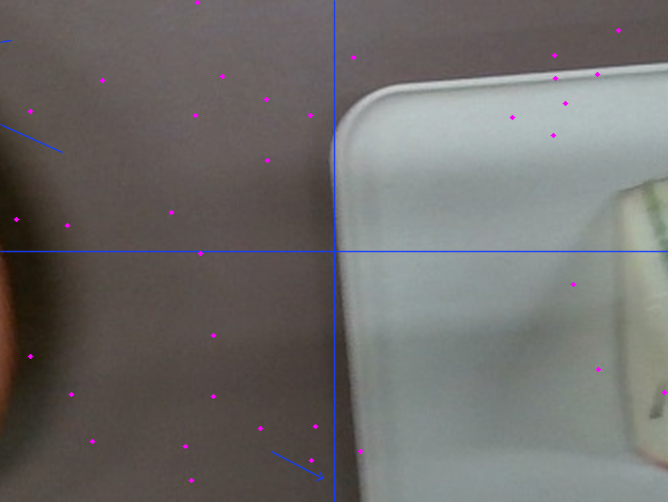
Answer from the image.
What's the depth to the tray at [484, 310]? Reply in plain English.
Somewhere near 39.5 cm.
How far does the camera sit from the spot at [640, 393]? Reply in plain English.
It's roughly 38.7 cm from the lens.
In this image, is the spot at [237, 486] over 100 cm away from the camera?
no
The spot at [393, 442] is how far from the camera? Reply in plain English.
Somewhere near 41.7 cm.
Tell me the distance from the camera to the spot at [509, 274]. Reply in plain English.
Somewhere near 39.0 cm.
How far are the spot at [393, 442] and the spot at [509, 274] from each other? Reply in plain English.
roughly 11.0 cm
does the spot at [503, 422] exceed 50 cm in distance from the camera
no
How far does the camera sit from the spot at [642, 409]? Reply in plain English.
38.8 cm from the camera.
